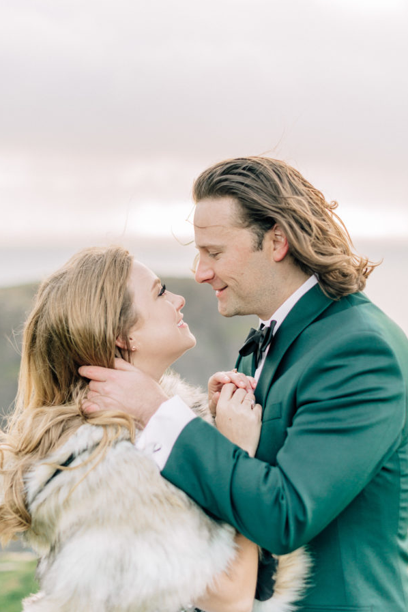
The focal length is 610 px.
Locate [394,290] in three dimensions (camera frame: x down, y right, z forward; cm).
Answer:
(-98, 1182, 3768)

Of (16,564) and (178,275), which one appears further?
(178,275)

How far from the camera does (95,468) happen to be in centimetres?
232

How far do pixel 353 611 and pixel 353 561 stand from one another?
19cm

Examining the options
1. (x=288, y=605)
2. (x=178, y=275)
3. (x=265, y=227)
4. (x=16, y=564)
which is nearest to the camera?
(x=288, y=605)

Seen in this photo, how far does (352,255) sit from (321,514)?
140 cm

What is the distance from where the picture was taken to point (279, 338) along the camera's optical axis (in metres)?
2.85

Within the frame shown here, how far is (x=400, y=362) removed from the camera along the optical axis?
242cm

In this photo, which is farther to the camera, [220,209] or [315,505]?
[220,209]

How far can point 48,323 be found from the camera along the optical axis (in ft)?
9.06

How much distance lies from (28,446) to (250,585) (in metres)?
1.05

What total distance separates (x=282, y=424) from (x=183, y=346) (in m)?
0.69

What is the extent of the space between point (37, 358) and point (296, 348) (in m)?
1.18

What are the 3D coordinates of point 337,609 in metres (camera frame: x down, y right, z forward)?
(1.20, 0.53, 2.42)

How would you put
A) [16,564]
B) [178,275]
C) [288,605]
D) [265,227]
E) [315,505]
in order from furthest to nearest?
[178,275]
[16,564]
[265,227]
[288,605]
[315,505]

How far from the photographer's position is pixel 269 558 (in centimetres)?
257

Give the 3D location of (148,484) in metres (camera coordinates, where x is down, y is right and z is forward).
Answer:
(0.67, -0.21, 2.31)

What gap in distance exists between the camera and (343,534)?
95.7 inches

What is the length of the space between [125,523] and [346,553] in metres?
0.89

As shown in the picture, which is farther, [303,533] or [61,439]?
[61,439]

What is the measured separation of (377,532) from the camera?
2452 mm

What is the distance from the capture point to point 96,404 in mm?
2583

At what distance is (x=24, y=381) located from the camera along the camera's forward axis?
2.96 meters
